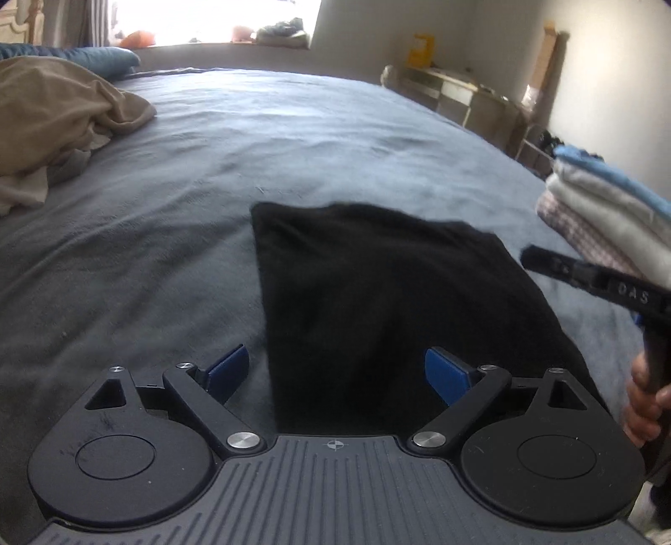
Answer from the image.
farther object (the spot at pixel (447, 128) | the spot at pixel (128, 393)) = The spot at pixel (447, 128)
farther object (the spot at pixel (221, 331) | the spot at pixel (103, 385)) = The spot at pixel (221, 331)
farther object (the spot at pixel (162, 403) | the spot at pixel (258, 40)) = The spot at pixel (258, 40)
